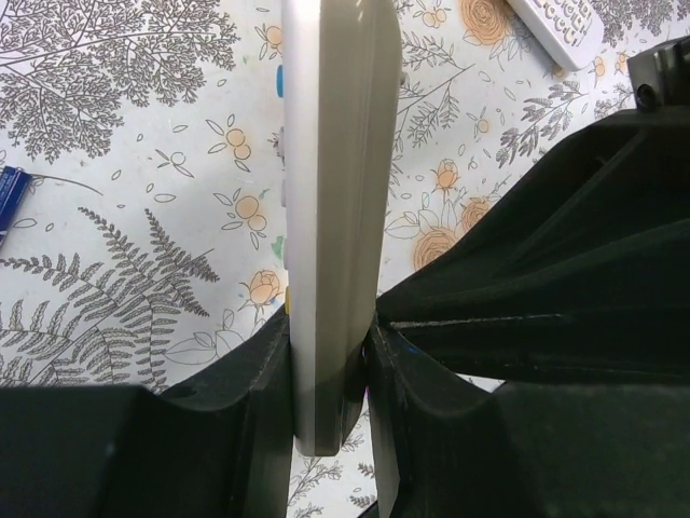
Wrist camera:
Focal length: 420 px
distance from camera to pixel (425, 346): 11.9 centimetres.
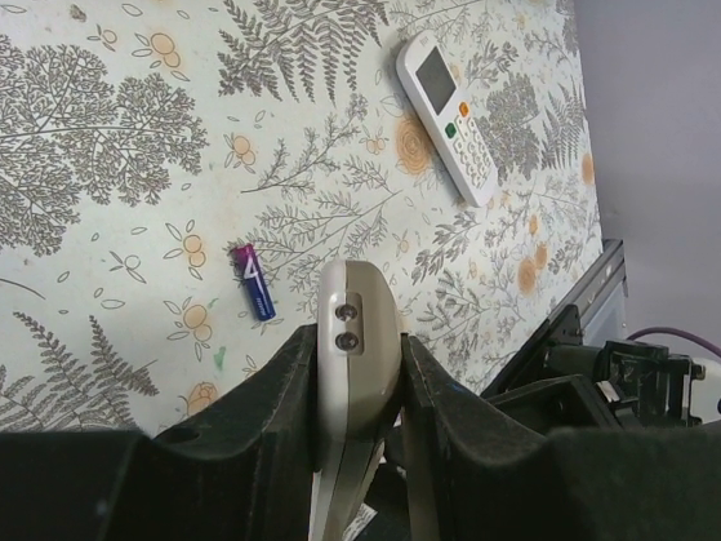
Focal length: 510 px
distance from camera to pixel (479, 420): 8.2 centimetres.
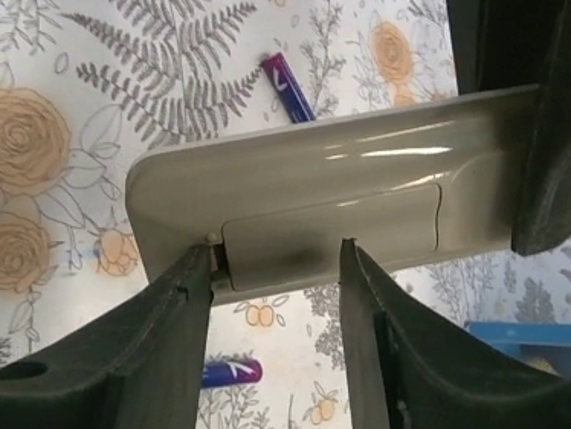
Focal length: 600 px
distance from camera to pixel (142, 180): 14.1 centimetres.
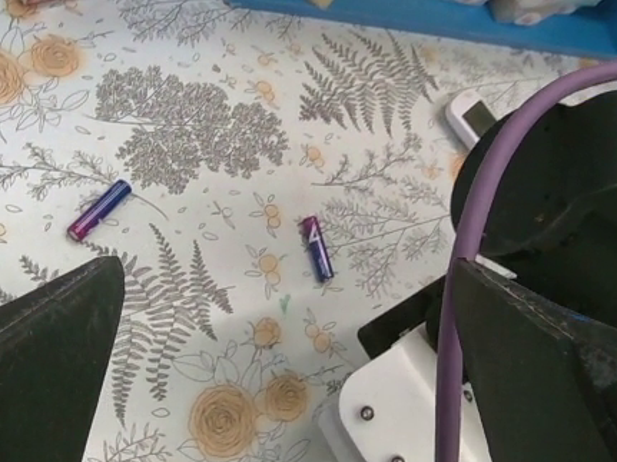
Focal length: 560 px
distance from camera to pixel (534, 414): 10.2 centimetres.
